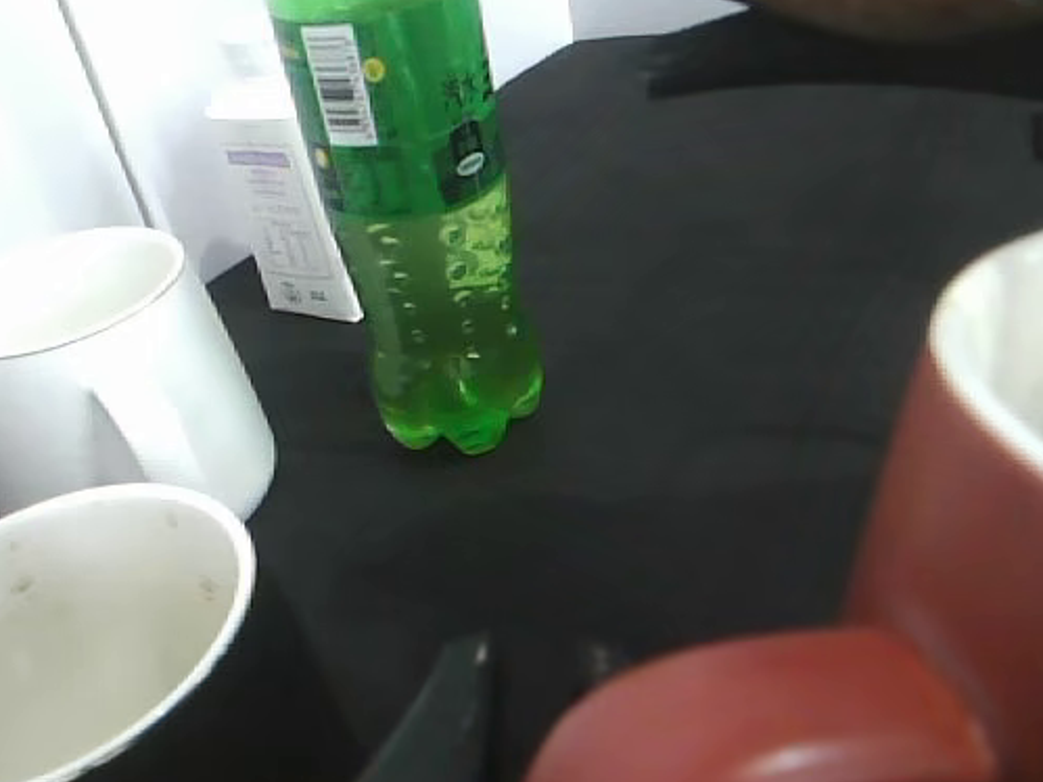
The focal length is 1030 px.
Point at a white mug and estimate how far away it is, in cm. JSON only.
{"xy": [95, 371], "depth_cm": 29.0}
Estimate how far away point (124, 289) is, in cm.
34.9
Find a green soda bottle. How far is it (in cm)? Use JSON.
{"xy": [414, 203], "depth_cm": 30.0}
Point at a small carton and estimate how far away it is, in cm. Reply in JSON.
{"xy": [295, 226], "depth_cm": 43.5}
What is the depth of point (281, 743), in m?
0.199
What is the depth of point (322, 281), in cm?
44.6
